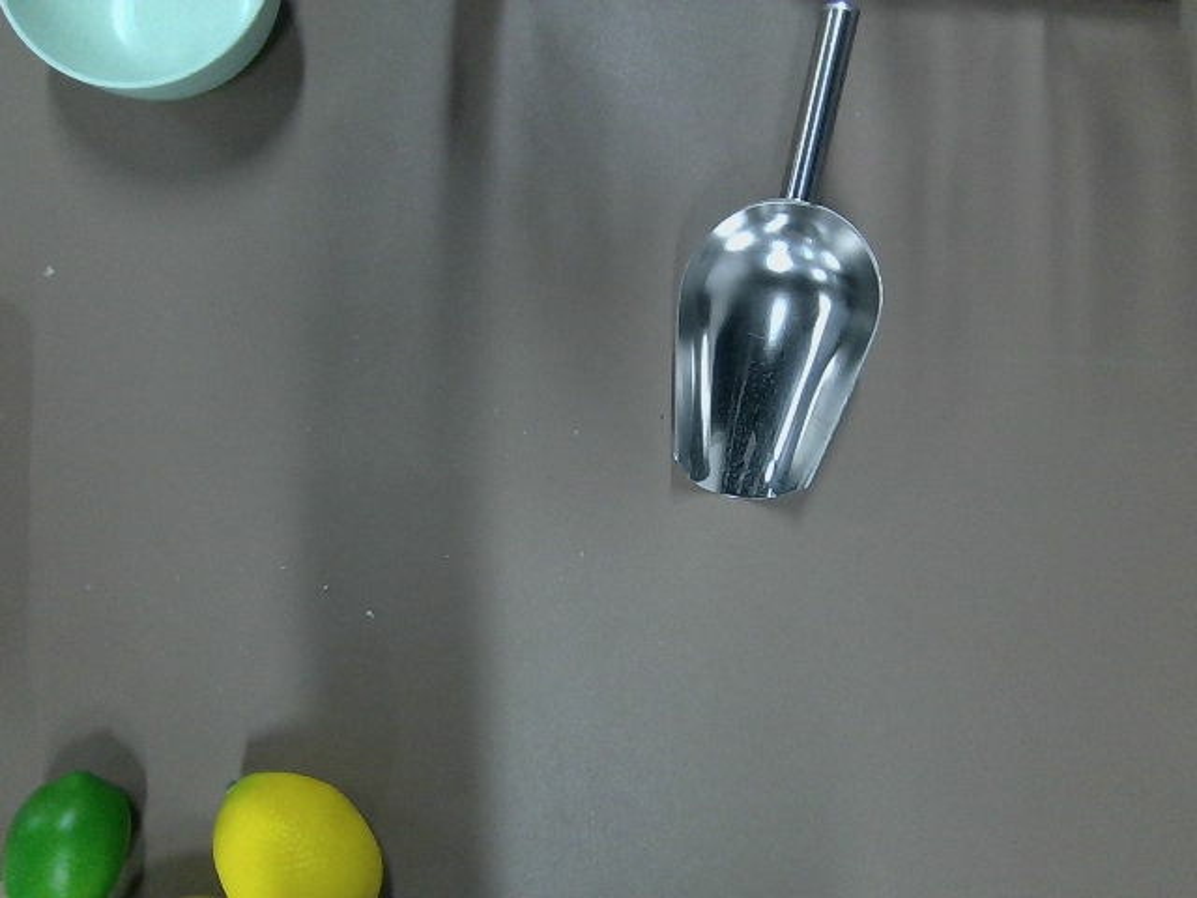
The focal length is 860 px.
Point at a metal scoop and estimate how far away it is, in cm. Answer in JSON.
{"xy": [778, 304], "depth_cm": 42.2}
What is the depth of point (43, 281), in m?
0.453
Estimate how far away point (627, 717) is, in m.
0.448
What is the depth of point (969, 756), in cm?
44.8
